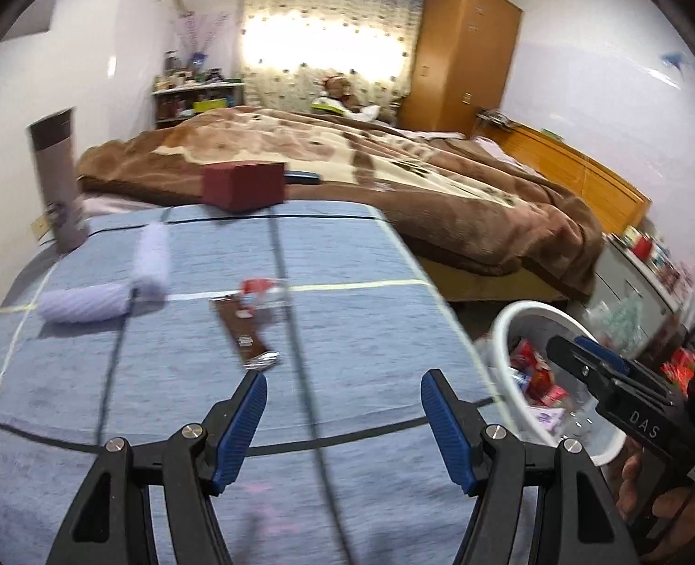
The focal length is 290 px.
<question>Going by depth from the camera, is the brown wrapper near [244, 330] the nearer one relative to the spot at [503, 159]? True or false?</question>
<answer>True.</answer>
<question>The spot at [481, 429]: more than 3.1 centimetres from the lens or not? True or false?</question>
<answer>True.</answer>
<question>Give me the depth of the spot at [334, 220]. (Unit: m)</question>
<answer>Estimated at 0.402 metres.</answer>
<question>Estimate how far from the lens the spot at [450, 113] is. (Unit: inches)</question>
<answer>68.2 inches from the camera.</answer>
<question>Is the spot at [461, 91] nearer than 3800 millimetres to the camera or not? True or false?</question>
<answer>True.</answer>
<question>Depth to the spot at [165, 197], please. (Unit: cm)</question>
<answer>It's roughly 46.4 centimetres from the lens.</answer>
